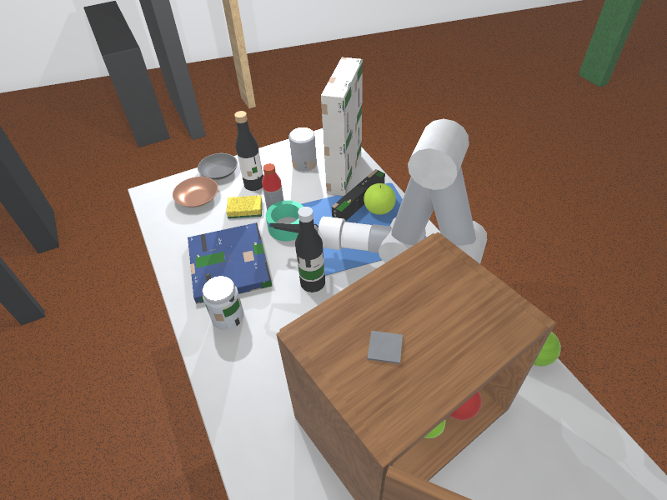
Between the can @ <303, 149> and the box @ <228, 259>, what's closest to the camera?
Should be the box.
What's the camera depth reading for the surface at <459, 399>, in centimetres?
It's 63 cm away.
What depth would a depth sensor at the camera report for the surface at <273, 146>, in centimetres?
It's about 153 cm away.
